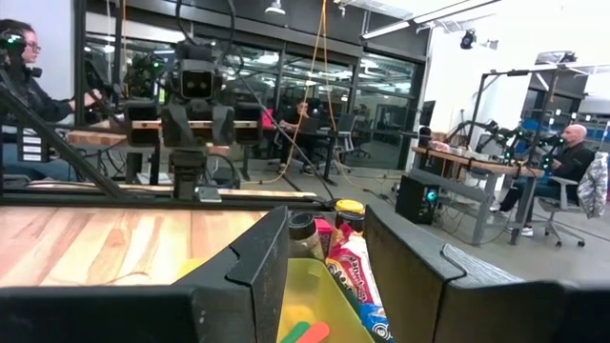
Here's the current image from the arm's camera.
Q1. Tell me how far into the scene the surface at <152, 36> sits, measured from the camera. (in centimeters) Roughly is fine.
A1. 423 centimeters.

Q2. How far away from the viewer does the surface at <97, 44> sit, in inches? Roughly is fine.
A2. 140 inches.

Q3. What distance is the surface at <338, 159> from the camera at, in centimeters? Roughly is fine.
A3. 522 centimeters.

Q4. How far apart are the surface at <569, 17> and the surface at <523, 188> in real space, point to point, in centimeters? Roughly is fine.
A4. 228 centimeters.

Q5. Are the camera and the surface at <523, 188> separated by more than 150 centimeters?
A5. Yes.

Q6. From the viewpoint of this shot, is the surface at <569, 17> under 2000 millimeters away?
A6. No.

